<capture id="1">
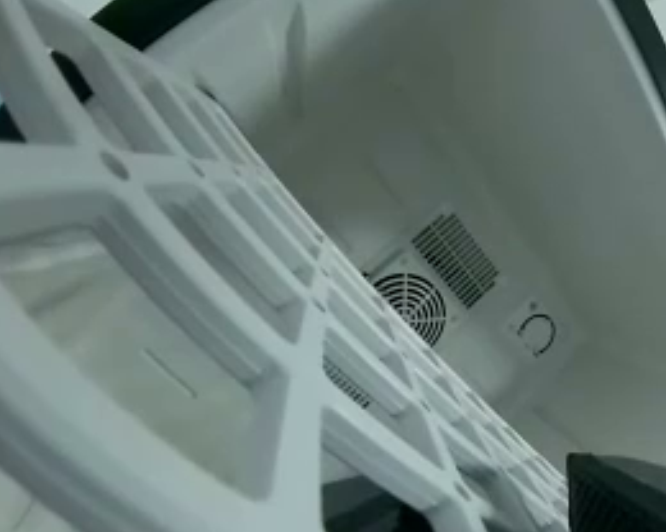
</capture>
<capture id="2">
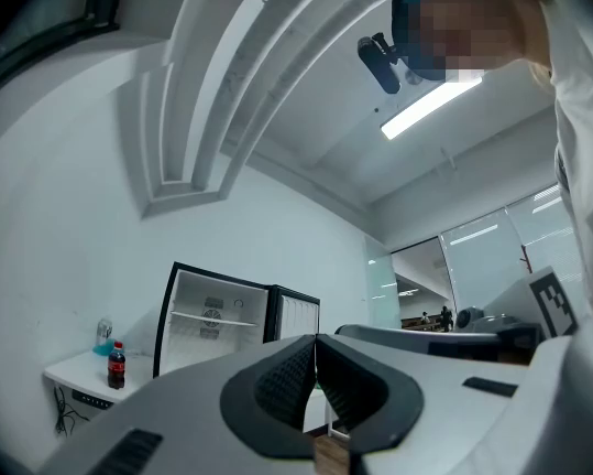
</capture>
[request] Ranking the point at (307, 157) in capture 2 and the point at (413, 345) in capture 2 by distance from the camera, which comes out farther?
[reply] The point at (307, 157) in capture 2.
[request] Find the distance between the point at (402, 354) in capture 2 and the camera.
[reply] 6.1 cm.
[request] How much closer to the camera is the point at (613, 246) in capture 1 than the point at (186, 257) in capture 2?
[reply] 79.2 cm.
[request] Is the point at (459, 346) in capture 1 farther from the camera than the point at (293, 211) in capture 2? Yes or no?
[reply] No.
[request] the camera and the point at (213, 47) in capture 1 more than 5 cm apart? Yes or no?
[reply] Yes.
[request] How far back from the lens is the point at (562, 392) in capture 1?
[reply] 32.6 cm.
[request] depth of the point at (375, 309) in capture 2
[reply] 188.1 cm.
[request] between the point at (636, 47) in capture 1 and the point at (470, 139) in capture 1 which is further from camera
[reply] The point at (470, 139) in capture 1.
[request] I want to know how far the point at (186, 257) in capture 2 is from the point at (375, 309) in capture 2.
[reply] 212.0 cm.
